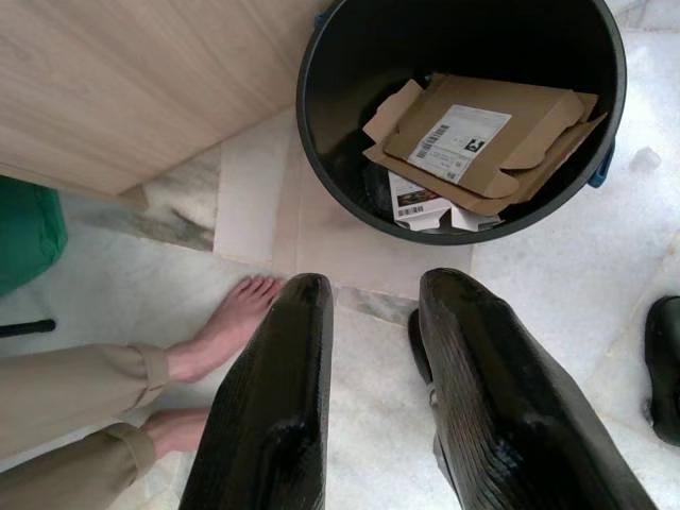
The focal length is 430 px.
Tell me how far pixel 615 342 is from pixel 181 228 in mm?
708

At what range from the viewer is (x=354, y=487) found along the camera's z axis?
650mm

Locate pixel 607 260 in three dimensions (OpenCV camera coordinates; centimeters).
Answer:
(37.8, 1.0, 60.7)

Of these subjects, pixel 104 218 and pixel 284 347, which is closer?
pixel 284 347

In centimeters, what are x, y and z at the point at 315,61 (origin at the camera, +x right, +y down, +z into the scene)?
(-2.5, -19.0, 42.5)

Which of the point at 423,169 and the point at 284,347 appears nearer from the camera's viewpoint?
the point at 284,347

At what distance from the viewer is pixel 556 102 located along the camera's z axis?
412mm

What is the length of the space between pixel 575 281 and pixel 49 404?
0.686 meters

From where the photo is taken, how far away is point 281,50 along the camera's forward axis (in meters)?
0.502

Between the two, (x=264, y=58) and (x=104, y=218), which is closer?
(x=264, y=58)

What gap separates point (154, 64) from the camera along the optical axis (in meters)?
0.444

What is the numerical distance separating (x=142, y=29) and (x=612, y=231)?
0.632 m

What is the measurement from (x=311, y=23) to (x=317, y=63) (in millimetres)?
84

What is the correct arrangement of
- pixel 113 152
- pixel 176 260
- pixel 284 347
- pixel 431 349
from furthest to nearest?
pixel 176 260 → pixel 113 152 → pixel 431 349 → pixel 284 347

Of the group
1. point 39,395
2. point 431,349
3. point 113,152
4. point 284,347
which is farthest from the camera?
point 113,152

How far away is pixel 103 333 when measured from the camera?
81.0 cm

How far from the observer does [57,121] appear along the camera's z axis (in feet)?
1.536

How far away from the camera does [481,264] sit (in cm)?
63.8

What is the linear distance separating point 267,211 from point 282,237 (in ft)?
0.169

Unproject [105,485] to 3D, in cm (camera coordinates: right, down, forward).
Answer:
(-30.7, 30.3, 56.3)

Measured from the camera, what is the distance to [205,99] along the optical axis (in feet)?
1.756

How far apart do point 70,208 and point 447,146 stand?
73.9 cm

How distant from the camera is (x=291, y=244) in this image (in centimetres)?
71.2
